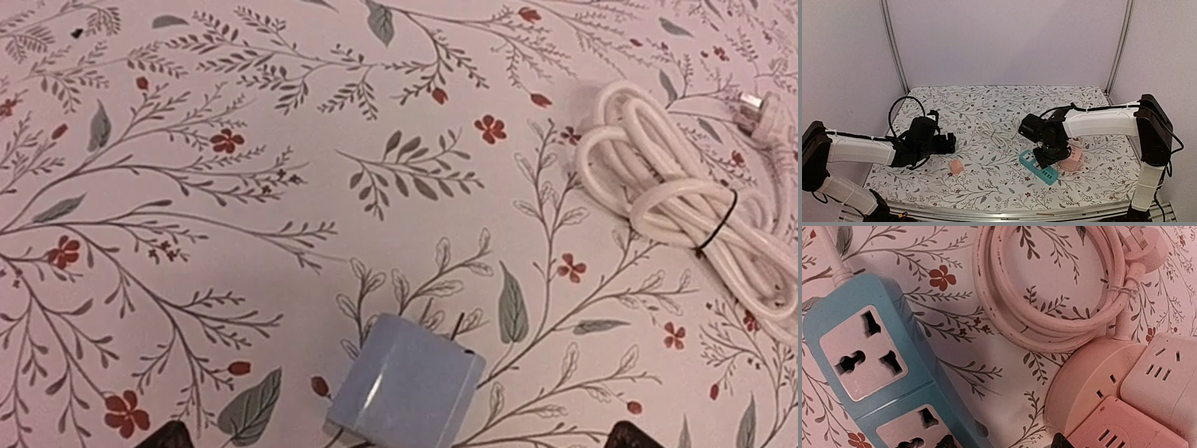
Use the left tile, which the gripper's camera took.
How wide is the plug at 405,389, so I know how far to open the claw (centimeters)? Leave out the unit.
4.1
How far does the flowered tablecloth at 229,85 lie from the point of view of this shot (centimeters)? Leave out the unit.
23.1
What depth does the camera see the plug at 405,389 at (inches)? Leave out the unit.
5.9
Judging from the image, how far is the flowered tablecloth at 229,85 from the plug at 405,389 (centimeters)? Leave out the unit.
16.8
